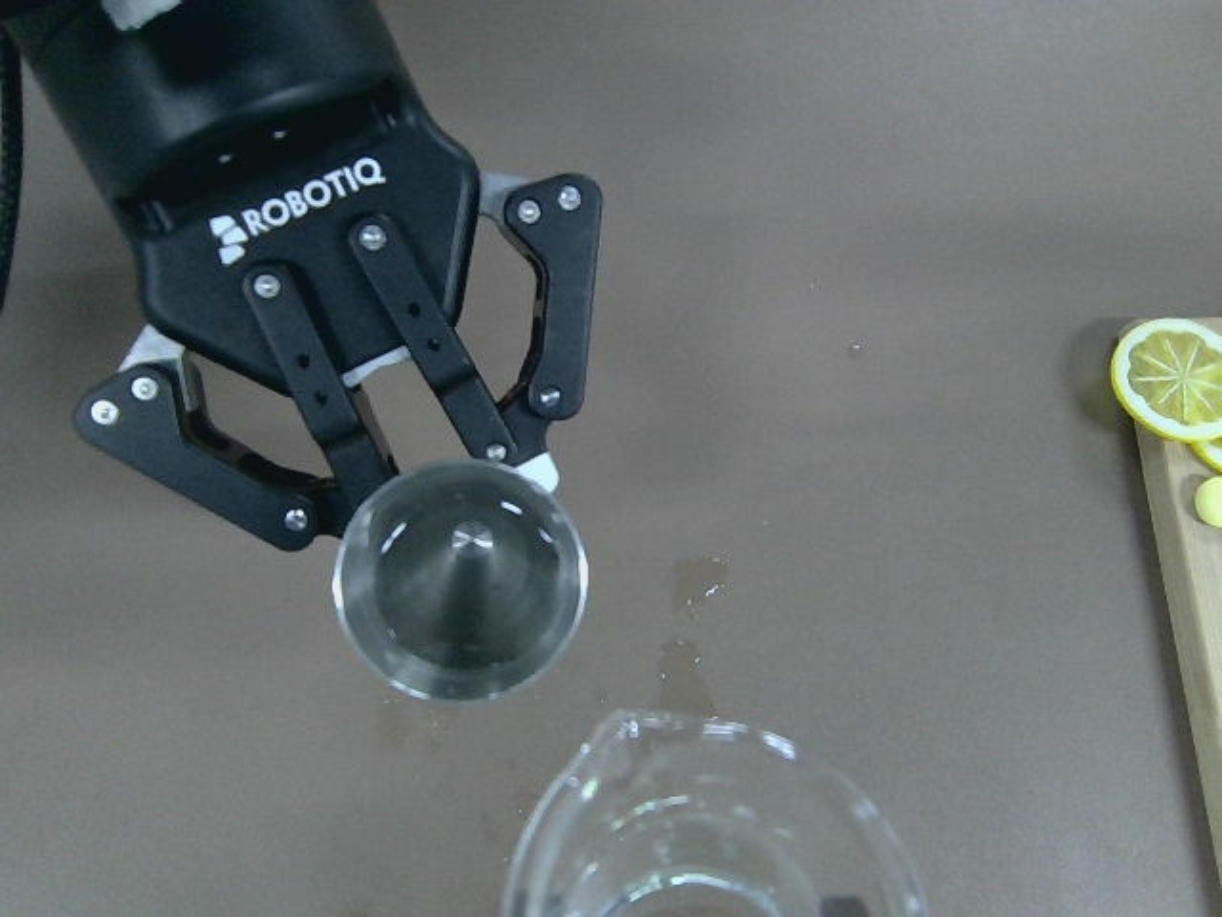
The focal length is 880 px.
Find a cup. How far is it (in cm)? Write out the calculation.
Pixel: (676, 816)
Endpoints: (533, 813), (879, 813)
Size in pixels = 879 - 533 = 346 px
Actual size: about 14.1 cm
Distance from the camera = focal length * actual size / size in pixels = 880 * 14.1 / 346 = 35.9 cm
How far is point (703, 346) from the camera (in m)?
0.408
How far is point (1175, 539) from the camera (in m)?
0.385
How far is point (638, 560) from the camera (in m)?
0.382
